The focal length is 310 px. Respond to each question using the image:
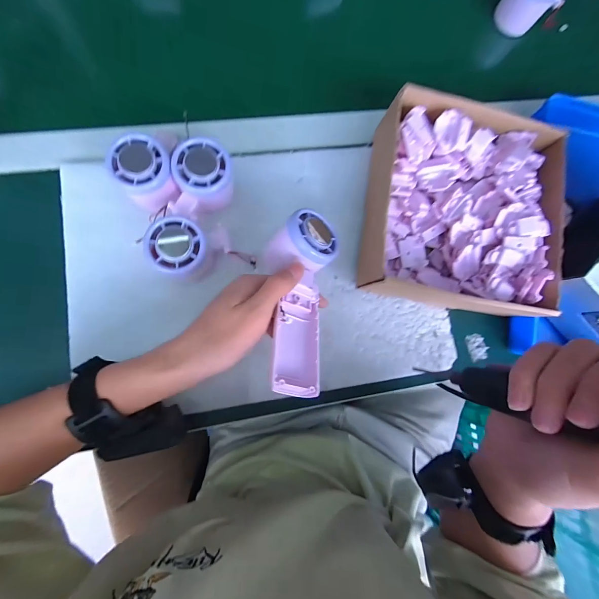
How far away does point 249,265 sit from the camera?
13.25 inches

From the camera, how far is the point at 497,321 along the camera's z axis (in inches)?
15.27

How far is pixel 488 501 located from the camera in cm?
23.8

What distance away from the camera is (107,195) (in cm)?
35.8

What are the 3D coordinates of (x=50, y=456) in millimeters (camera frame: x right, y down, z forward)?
(-202, 128, 252)

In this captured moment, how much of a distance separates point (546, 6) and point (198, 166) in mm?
490

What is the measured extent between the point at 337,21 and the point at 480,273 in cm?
49.4

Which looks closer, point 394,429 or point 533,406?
point 533,406

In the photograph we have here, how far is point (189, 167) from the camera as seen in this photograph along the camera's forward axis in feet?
0.953

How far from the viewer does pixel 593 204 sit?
0.411m

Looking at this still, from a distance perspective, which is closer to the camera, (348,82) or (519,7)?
(519,7)

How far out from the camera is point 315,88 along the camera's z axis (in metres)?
0.575

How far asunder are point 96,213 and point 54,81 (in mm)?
502

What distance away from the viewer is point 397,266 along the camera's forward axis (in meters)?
0.345

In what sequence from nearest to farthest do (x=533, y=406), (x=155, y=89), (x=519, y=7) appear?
(x=533, y=406)
(x=519, y=7)
(x=155, y=89)

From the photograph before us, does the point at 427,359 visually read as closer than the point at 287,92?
Yes

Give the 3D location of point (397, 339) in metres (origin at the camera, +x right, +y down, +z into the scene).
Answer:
(0.112, 0.046, 0.355)

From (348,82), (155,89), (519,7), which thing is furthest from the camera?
(155,89)

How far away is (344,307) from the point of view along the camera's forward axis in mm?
348

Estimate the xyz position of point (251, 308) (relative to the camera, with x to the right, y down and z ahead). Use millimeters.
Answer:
(-37, 7, 236)

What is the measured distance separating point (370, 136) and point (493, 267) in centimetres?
20.4

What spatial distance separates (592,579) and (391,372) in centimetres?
38.8

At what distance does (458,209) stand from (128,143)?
333mm
